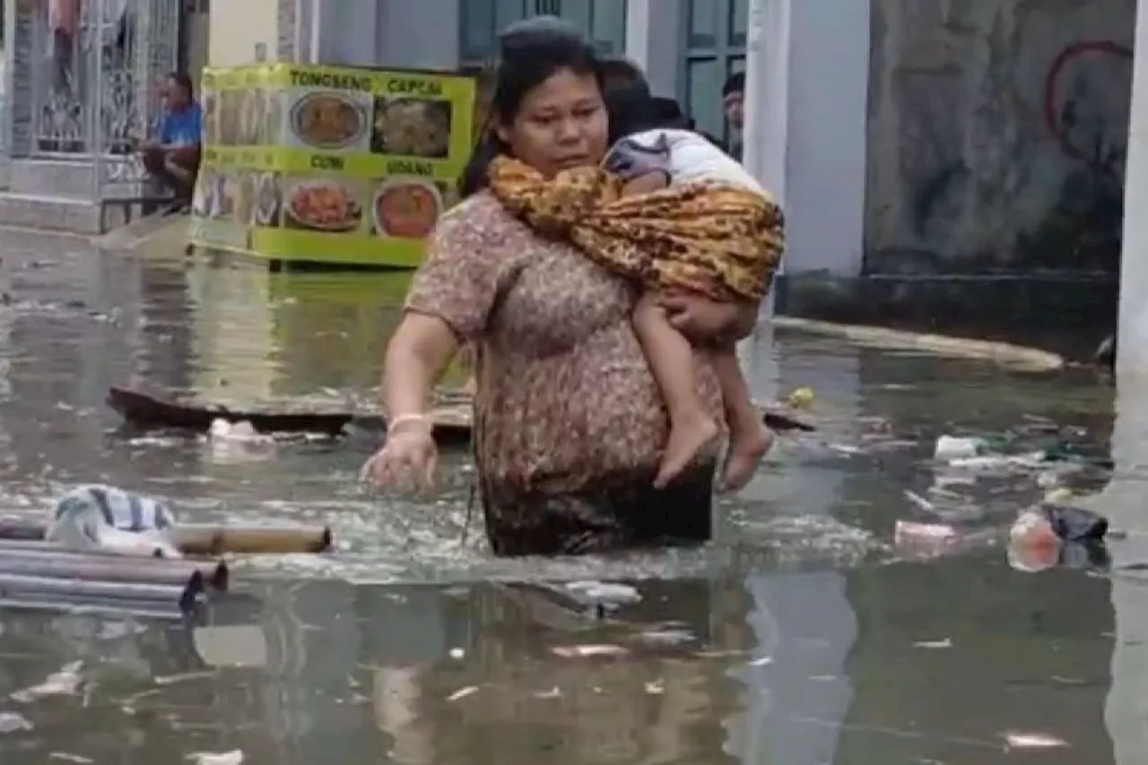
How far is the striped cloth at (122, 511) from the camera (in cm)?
978.2
